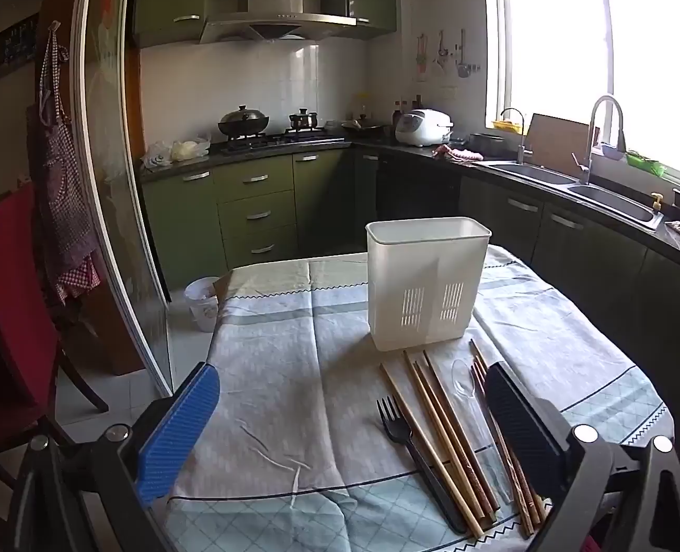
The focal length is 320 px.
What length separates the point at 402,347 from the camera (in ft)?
1.36

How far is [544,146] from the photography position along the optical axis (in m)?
1.27

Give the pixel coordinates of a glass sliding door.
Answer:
(108, 196)

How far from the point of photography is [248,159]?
5.460ft

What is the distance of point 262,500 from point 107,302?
49.74 inches

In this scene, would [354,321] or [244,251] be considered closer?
[354,321]

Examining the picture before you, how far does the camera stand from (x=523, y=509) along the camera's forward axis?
0.657 feet

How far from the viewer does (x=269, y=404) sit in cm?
34.3

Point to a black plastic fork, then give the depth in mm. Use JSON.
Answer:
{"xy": [405, 435], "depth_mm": 295}

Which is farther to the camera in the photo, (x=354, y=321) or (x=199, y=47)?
(x=199, y=47)

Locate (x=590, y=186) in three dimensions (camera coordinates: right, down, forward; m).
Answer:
(1.071, -0.390, 1.033)

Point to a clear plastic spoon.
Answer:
(461, 378)

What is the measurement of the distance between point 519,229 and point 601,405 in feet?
2.95

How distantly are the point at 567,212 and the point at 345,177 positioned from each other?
1.41 m

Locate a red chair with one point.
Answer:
(14, 310)

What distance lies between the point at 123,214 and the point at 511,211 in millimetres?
1514

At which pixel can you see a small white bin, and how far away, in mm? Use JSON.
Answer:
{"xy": [202, 303], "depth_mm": 1495}

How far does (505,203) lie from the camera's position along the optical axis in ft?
3.52

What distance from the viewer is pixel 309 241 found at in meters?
2.09

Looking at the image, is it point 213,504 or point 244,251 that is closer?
point 213,504

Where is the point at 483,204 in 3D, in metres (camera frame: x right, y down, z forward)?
(0.571, -0.288, 1.176)

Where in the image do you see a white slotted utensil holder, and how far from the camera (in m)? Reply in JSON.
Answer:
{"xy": [426, 284], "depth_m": 0.367}

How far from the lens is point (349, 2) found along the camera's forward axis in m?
1.56
